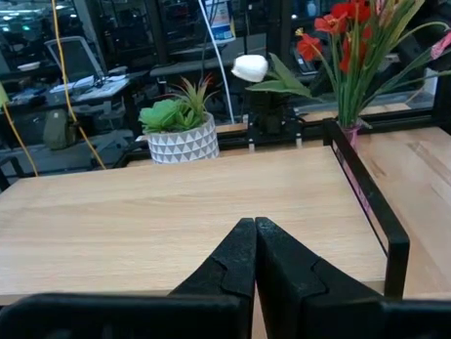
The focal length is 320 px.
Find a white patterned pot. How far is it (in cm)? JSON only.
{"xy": [189, 146], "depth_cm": 56.3}
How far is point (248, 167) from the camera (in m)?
0.348
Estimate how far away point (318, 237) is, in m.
0.232
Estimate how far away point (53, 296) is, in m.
0.037
